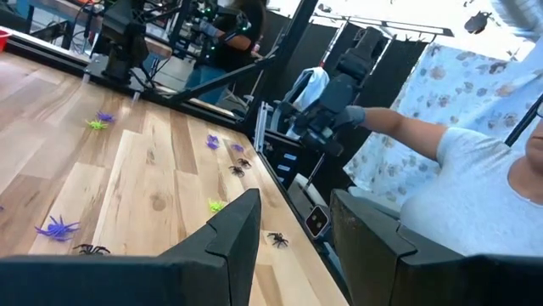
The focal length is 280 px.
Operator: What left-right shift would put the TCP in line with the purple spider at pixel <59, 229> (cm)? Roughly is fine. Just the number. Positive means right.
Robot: -22
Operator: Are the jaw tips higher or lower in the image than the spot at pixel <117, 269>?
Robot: higher
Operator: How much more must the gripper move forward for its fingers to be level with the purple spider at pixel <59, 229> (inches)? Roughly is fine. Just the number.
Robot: 5
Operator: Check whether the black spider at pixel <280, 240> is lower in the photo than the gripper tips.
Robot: yes
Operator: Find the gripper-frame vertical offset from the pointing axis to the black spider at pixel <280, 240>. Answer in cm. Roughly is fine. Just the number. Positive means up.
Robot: -22
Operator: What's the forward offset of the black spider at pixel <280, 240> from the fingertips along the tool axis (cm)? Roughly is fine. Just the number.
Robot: 26
